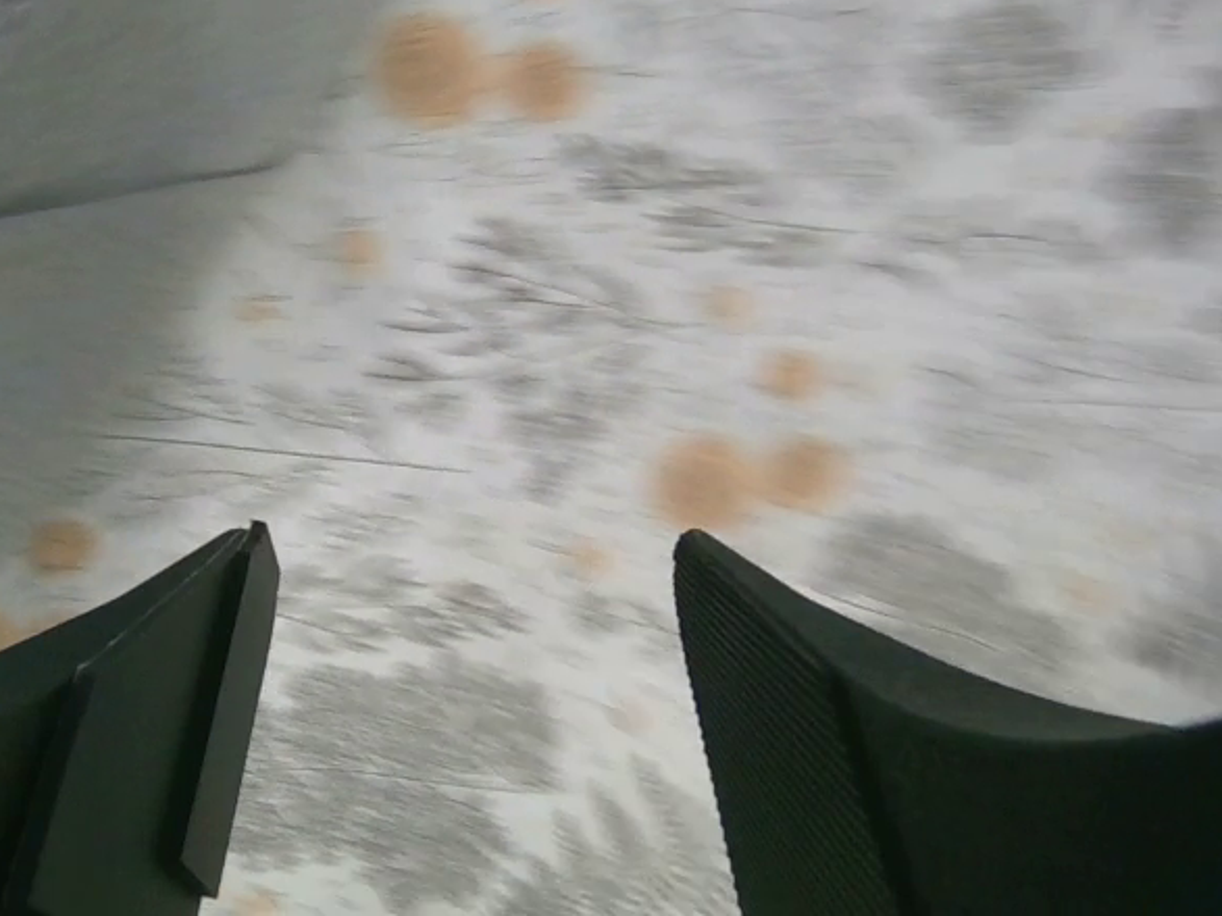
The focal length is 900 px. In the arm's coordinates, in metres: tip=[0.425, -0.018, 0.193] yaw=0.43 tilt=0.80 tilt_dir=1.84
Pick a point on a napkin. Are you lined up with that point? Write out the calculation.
Napkin: pixel (63, 230)
Going straight down, the gripper lands at: (394, 433)
Offset right in the image ≈ -0.111 m
Offset up in the image ≈ 0.071 m
Image right, in the arm's axes = (cos(yaw), sin(yaw)) = (cos(0.43), sin(0.43)) = (0.909, 0.417)
Image up, in the arm's axes = (-sin(yaw), cos(yaw)) = (-0.417, 0.909)
Move = offset right × image right + offset up × image up = -0.111 × (0.909, 0.417) + 0.071 × (-0.417, 0.909) = (-0.131, 0.018) m
Target = tip + move = (0.425, -0.018) + (-0.131, 0.018) = (0.294, 0.000) m
Distance to move = √((-0.131)² + 0.018²) = 0.132 m
Lined up (within 0.02 m)? 0.132 ≥ 0.02, so no
